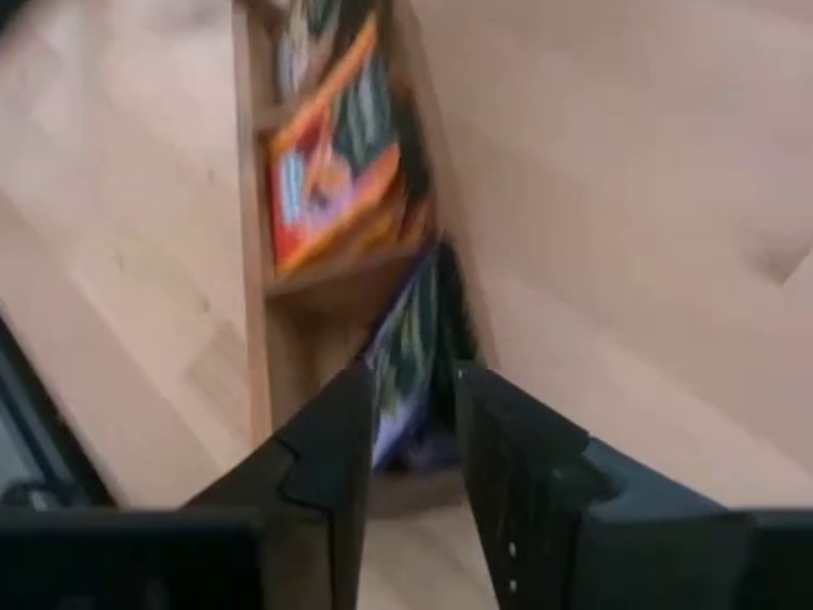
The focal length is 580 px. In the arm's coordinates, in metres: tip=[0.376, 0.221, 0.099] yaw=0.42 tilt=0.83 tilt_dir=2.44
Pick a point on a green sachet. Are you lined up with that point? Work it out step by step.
Green sachet: at (409, 356)
Going straight down, the gripper lands at: (538, 447)
Error right in the picture ≈ -0.022 m
Error up in the picture ≈ 0.020 m
Picture right, in the arm's axes = (cos(yaw), sin(yaw)) = (cos(0.42), sin(0.42)) = (0.913, 0.408)
Picture up, in the arm's axes = (-sin(yaw), cos(yaw)) = (-0.408, 0.913)
Move = error right × picture right + error up × picture up = -0.022 × (0.913, 0.408) + 0.020 × (-0.408, 0.913) = (-0.028, 0.009) m
Target = tip + move = (0.376, 0.221) + (-0.028, 0.009) = (0.348, 0.230) m
Distance to move = √((-0.028)² + 0.009²) = 0.029 m
Lined up (within 0.02 m)? 0.029 ≥ 0.02, so no
